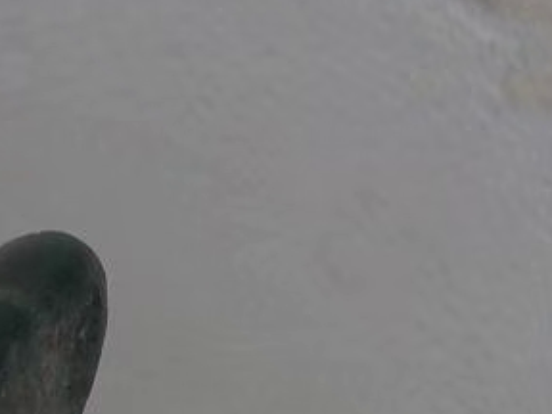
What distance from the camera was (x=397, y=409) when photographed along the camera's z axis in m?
0.30

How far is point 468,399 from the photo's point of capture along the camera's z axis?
11.54 inches

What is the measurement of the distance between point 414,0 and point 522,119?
5.0 cm

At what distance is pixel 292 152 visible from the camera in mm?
270

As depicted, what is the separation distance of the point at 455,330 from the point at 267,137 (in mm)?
98

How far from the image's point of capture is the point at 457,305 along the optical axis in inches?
10.90

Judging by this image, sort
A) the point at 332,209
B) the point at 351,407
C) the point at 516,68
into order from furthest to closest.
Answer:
the point at 351,407
the point at 332,209
the point at 516,68

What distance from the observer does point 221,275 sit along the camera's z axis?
30.1 cm

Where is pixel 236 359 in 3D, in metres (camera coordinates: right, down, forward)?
(-0.016, 0.062, 0.317)

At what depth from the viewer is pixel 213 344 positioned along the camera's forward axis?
0.32m

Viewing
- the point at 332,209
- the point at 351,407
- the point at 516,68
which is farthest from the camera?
the point at 351,407

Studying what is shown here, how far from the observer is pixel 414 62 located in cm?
24.3

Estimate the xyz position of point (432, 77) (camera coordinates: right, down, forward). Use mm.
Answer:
(49, -41, 244)

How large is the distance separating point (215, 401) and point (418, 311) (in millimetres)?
101

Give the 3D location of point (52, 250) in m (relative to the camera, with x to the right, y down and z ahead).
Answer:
(-0.027, 0.005, 0.095)

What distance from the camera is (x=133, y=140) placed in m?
0.29

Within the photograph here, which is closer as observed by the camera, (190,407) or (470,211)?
(470,211)

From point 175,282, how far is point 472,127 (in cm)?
13.2

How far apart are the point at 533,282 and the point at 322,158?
0.276 feet

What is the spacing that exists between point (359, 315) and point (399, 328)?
16 millimetres

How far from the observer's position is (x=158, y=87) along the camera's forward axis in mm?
274

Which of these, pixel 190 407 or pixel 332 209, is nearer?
pixel 332 209
